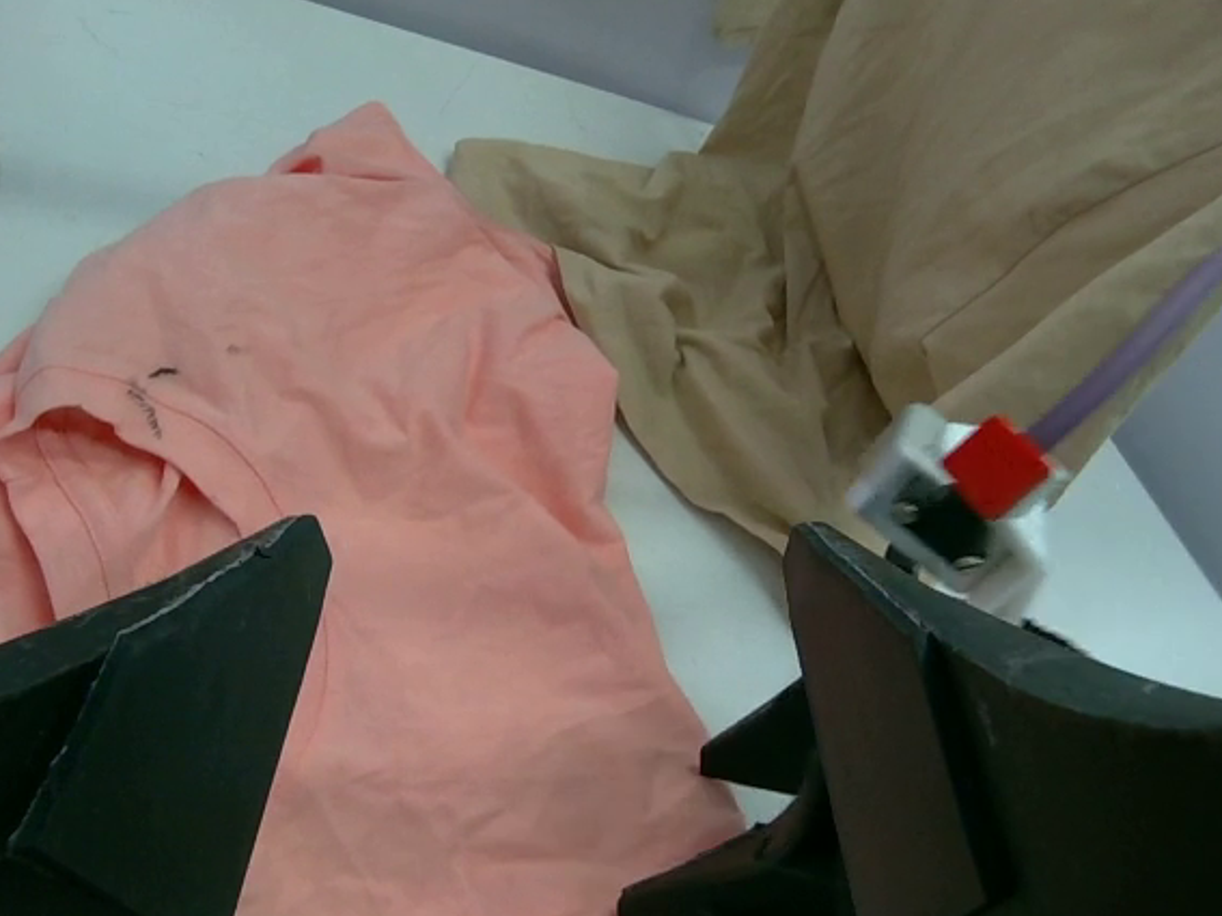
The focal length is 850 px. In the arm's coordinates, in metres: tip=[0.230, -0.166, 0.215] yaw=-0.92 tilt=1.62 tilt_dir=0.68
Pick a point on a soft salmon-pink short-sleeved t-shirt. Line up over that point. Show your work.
Soft salmon-pink short-sleeved t-shirt: pixel (320, 339)
Spot straight below the gripper: (316, 846)
Gap right in the picture ≈ -0.048 m
Gap up in the picture ≈ 0.196 m
Picture right, in the arm's axes = (cos(yaw), sin(yaw)) = (cos(-0.92), sin(-0.92)) = (0.606, -0.796)
Picture up, in the arm's axes = (-sin(yaw), cos(yaw)) = (0.796, 0.606)
Move = gap right × picture right + gap up × picture up = -0.048 × (0.606, -0.796) + 0.196 × (0.796, 0.606) = (0.127, 0.157) m
Goal = tip + move = (0.230, -0.166) + (0.127, 0.157) = (0.357, -0.009) m
Distance to move = √(0.127² + 0.157²) = 0.202 m
Already lined up (within 0.02 m)? 0.202 ≥ 0.02, so no
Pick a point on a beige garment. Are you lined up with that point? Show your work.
Beige garment: pixel (998, 123)
Spot straight below the gripper: (316, 846)
Gap right in the picture ≈ 0.218 m
Gap up in the picture ≈ 0.304 m
Picture right, in the arm's axes = (cos(yaw), sin(yaw)) = (cos(-0.92), sin(-0.92)) = (0.606, -0.796)
Picture up, in the arm's axes = (-sin(yaw), cos(yaw)) = (0.796, 0.606)
Move = gap right × picture right + gap up × picture up = 0.218 × (0.606, -0.796) + 0.304 × (0.796, 0.606) = (0.374, 0.011) m
Goal = tip + move = (0.230, -0.166) + (0.374, 0.011) = (0.604, -0.155) m
Distance to move = √(0.374² + 0.011²) = 0.374 m
Lined up (within 0.02 m)? 0.374 ≥ 0.02, so no
